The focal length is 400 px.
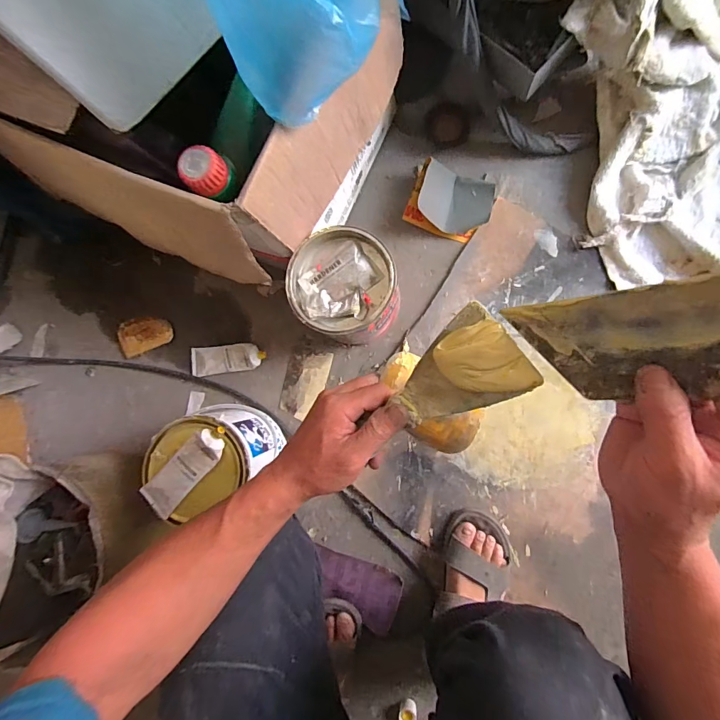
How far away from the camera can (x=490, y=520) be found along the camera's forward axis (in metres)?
0.632

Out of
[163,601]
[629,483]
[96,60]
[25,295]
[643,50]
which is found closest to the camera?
[629,483]

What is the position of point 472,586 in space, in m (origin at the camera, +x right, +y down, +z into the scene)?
(0.166, 0.328, 0.595)

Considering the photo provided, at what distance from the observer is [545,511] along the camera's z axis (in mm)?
628

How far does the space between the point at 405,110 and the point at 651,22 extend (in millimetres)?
362

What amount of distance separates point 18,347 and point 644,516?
38.78 inches

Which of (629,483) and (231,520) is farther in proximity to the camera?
(231,520)

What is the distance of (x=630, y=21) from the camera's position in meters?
0.470

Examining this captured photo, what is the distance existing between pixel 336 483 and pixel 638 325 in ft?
0.766

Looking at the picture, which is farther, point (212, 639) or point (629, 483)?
point (212, 639)

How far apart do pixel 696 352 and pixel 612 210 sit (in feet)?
1.716

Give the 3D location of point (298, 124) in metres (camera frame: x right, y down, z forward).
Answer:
(-0.063, -0.245, 0.399)

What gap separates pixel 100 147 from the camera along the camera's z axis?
466 mm

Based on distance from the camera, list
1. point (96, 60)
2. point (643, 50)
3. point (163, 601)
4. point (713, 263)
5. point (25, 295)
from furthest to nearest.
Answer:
1. point (25, 295)
2. point (713, 263)
3. point (643, 50)
4. point (96, 60)
5. point (163, 601)

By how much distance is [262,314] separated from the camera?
2.366 feet

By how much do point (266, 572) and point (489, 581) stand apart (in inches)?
14.45

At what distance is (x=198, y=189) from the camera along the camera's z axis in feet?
1.339

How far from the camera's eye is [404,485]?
26.02 inches

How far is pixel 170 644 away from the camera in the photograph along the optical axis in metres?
0.319

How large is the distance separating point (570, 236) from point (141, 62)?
0.630 m

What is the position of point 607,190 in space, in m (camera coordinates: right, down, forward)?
(0.404, -0.277, 0.614)

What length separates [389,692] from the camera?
657mm

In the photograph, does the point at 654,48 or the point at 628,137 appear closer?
the point at 654,48
